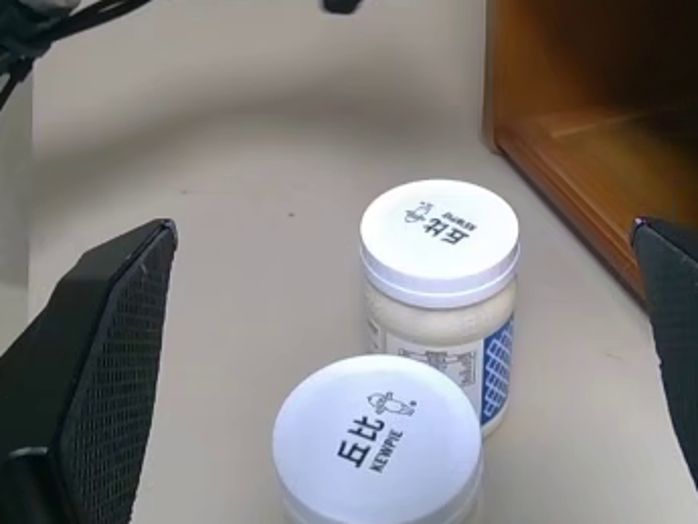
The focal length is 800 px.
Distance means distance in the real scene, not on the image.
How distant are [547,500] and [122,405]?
0.716 feet

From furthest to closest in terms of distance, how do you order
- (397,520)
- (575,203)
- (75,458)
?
(575,203), (397,520), (75,458)

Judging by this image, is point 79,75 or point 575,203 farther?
point 79,75

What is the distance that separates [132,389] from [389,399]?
0.370 feet

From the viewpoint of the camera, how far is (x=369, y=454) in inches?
7.23

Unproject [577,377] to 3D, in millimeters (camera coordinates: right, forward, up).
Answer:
(87, 309, -44)

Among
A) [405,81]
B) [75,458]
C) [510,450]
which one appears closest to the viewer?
[75,458]

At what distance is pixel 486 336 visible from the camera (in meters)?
0.25

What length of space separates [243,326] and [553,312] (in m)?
0.13

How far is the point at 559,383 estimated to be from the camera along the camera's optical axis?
307mm

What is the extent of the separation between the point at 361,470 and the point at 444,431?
0.02 meters

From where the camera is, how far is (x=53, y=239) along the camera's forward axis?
39.6cm

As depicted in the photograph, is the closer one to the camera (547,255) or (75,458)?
(75,458)

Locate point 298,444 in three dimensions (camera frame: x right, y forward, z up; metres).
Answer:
(-0.012, 0.187, -0.042)

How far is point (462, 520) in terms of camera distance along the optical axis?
0.18 m

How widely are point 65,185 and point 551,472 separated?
0.976ft

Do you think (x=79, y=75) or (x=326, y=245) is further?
(x=79, y=75)

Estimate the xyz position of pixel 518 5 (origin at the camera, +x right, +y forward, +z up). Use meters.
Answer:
(0.081, 0.374, 0.123)

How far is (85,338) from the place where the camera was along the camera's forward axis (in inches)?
3.11

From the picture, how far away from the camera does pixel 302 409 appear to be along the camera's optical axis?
0.19m

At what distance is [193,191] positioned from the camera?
0.43 meters

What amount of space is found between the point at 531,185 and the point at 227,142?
178 mm

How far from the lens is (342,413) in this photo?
0.19 metres
